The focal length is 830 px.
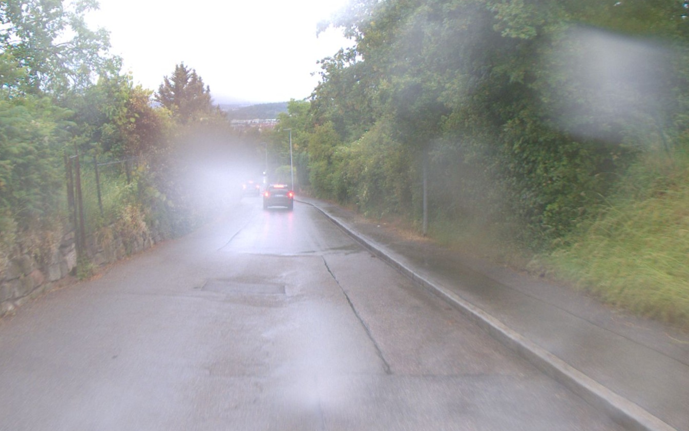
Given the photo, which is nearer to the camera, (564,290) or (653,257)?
(653,257)

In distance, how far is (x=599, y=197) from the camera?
12690 millimetres

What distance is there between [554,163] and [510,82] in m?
1.50

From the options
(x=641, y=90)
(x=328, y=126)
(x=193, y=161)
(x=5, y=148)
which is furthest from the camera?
(x=328, y=126)

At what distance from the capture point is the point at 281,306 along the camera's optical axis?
10264 mm

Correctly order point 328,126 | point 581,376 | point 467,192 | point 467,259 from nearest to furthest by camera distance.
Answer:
point 581,376
point 467,259
point 467,192
point 328,126

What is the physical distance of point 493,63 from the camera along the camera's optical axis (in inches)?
560

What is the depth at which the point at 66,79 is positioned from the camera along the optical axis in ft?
64.7

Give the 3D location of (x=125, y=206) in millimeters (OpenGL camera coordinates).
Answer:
(-4561, 168, -17104)

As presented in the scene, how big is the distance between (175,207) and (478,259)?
38.3 ft

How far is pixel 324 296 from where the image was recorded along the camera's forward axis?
11334mm

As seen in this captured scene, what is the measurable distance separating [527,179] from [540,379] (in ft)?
25.7

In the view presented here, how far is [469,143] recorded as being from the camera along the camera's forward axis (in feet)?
54.2

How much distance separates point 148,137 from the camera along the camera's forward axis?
918 inches

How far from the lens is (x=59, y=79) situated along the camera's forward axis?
23928 mm

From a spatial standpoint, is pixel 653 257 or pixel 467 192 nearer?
pixel 653 257

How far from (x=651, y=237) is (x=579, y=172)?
320 centimetres

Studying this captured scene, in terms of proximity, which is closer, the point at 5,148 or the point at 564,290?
the point at 5,148

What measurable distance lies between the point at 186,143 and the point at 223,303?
14212 mm

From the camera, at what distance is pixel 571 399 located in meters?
6.07

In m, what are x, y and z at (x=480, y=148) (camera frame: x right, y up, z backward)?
(2.65, 1.23, -16.14)

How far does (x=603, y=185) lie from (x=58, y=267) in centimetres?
818

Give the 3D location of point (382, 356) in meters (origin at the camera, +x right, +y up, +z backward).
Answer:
(0.34, -1.21, -7.53)
